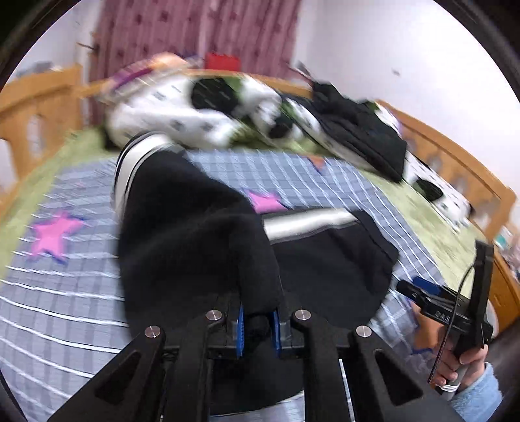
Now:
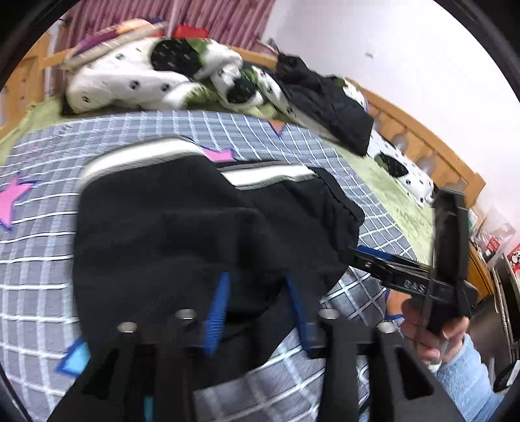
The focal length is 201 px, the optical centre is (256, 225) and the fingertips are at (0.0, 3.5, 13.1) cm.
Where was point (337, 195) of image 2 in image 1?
[376, 239]
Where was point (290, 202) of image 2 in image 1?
[333, 249]
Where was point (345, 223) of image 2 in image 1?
[381, 265]
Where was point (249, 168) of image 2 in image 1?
[295, 216]
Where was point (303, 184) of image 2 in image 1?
[345, 231]
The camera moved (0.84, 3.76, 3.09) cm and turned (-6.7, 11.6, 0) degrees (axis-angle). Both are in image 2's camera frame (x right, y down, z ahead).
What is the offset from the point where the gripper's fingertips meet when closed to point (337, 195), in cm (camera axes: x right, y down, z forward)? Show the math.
Same point in image 1: (376, 239)
Lens distortion: too large to triangulate
Estimated depth ≈ 33.5 cm
Right of the camera ≈ 14.5 cm
Down from the camera ≈ -5.3 cm
Offset = (right, down, depth) - fingertips = (14.5, -5.3, 33.5) - (0.0, 3.5, 13.1) = (14.5, -8.8, 20.4) cm
Would the fingertips close on that exact spot? no
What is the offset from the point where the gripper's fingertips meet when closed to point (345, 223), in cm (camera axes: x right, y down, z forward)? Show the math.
Same point in image 1: (381, 265)
Lens distortion: too large to triangulate
Estimated depth ≈ 31.2 cm
Right of the camera ≈ 14.9 cm
Down from the camera ≈ -0.4 cm
Offset = (right, down, depth) - fingertips = (14.9, -0.4, 31.2) - (0.0, 3.5, 13.1) = (14.9, -3.9, 18.1) cm
Would the fingertips close on that exact spot? no
